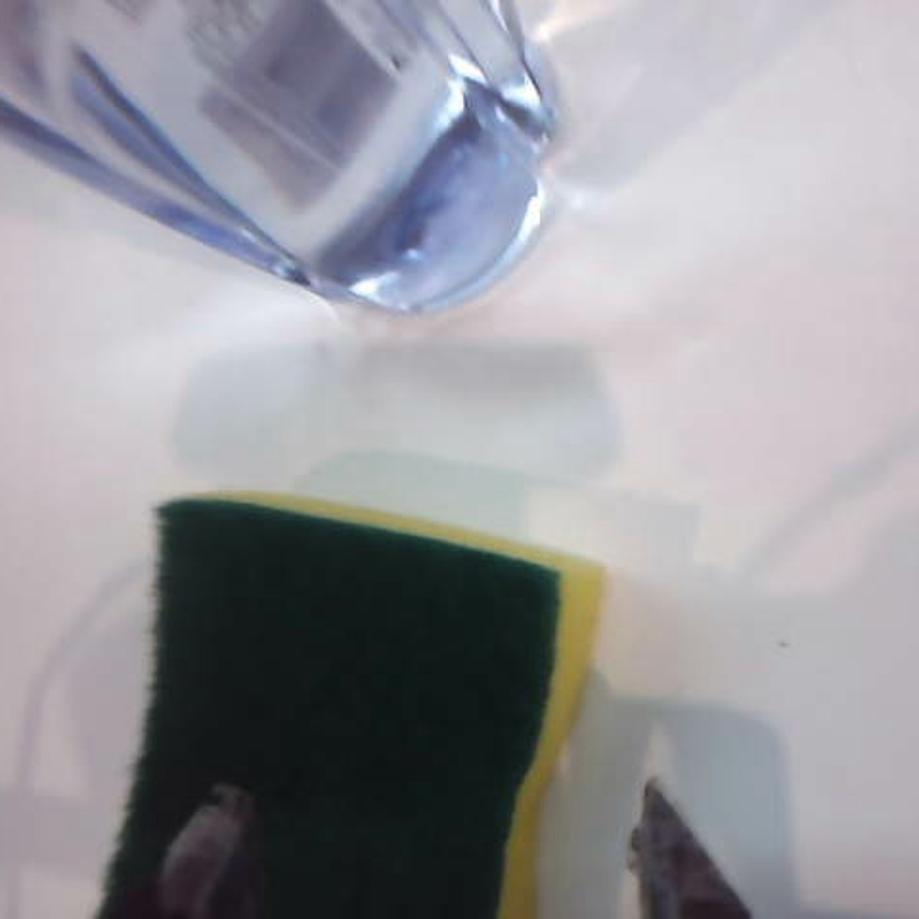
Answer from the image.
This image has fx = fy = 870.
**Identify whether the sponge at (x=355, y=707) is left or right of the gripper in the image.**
left

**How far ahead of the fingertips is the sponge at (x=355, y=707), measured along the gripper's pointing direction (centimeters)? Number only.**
3.1

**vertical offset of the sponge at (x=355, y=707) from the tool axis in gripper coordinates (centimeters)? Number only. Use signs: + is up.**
-2.0

